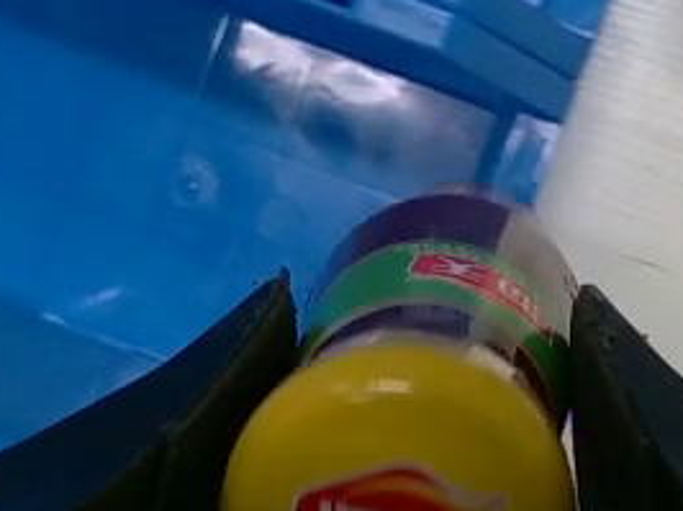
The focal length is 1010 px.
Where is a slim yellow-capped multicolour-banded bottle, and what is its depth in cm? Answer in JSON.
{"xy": [404, 453], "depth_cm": 9.0}
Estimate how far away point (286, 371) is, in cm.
13.4
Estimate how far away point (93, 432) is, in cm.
9.1
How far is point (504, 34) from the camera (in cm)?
26.4
